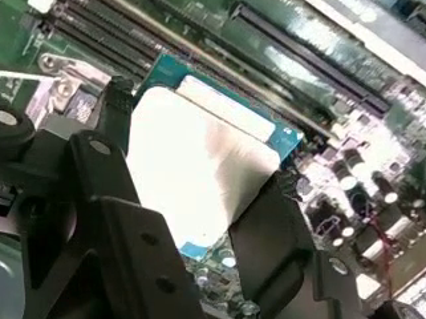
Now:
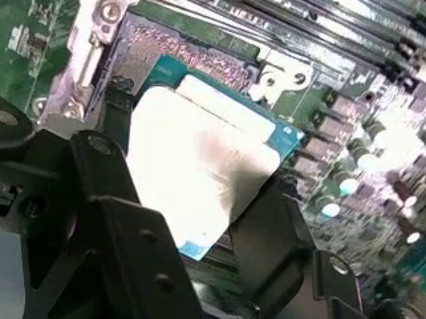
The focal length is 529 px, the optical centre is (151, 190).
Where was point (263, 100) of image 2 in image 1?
hidden
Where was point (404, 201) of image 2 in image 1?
hidden
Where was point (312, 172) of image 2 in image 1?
hidden
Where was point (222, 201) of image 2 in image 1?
moved
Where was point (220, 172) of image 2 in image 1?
moved
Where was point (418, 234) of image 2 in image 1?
hidden
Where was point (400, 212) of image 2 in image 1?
hidden
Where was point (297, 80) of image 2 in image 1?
hidden
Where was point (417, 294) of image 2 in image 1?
out of view
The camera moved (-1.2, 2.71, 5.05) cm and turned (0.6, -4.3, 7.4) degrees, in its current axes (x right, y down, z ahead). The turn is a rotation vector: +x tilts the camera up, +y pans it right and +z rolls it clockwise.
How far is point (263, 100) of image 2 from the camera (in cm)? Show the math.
In image 1: hidden, so can't triangulate
Depth ≈ 22.2 cm
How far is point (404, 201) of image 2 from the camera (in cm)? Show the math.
In image 1: hidden, so can't triangulate
Depth ≈ 24.4 cm
